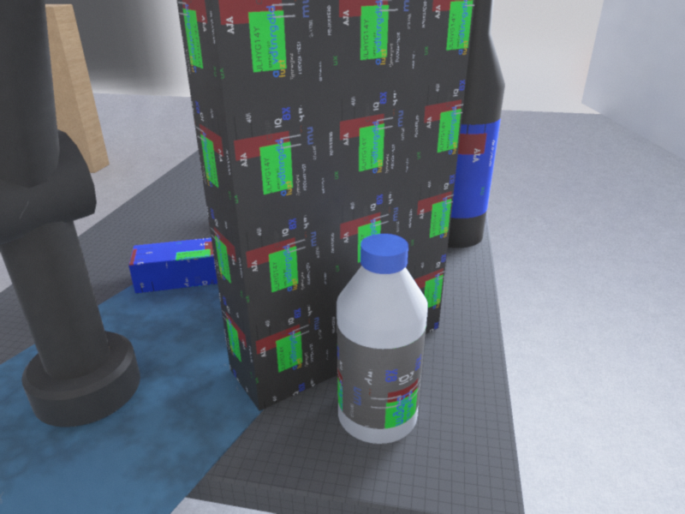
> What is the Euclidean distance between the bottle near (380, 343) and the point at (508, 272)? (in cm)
Roughly 199.0 cm.
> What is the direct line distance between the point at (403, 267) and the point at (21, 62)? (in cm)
Roughly 23.4 cm.
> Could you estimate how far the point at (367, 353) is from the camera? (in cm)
Roughly 33.5 cm.
